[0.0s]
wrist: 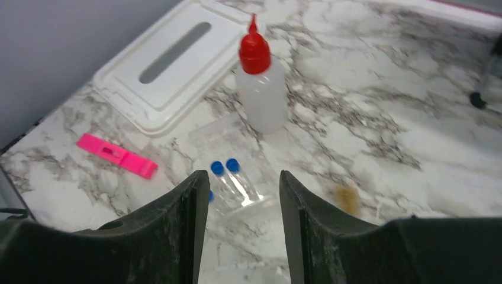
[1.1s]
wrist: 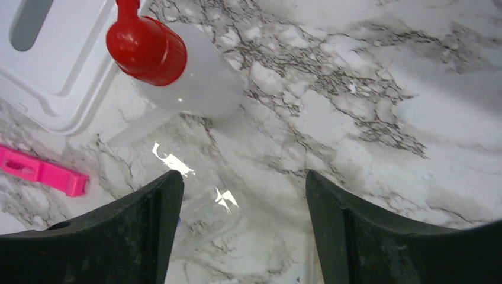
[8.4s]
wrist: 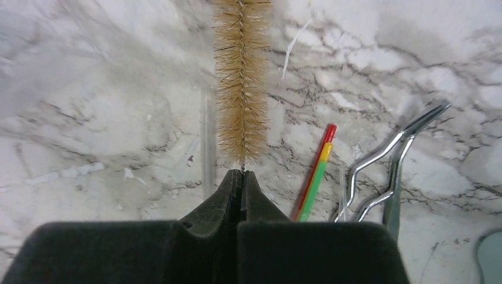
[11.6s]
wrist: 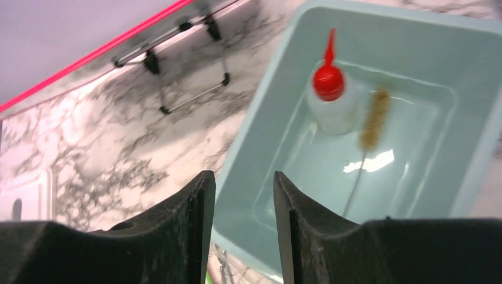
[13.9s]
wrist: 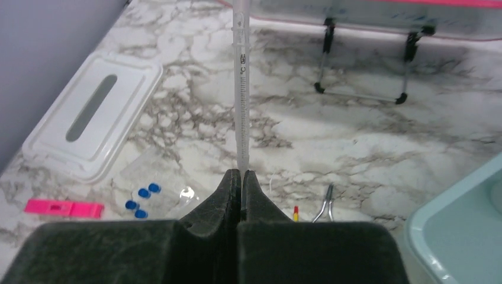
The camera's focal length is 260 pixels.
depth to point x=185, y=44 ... 59.4 cm.
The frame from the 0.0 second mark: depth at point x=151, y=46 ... 48.4 cm.
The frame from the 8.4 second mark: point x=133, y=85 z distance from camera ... 16.6 cm.
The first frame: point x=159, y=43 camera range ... 48.4 cm.
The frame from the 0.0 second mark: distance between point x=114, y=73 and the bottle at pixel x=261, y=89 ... 32.5 cm.
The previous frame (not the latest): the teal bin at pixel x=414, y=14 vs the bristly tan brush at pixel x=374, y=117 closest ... The teal bin.
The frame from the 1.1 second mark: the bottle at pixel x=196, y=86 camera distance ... 16.4 cm.
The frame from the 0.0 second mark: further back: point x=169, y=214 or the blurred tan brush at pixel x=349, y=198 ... The blurred tan brush at pixel x=349, y=198.
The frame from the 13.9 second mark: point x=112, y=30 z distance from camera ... 66.0 cm.
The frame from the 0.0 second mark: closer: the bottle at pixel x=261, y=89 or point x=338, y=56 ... The bottle at pixel x=261, y=89.
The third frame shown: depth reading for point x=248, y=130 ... 17.0 cm.
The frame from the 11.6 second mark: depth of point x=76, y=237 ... 3.8 cm.
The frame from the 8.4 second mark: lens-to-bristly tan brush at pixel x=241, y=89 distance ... 16.4 cm.
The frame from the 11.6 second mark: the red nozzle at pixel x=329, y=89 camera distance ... 26.1 cm.
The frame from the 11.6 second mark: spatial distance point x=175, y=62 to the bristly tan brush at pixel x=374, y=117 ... 39.7 cm.
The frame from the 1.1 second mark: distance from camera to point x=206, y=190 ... 26.8 cm.
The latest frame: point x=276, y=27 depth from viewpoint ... 56.9 cm.
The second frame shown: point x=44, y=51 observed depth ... 28.0 cm.
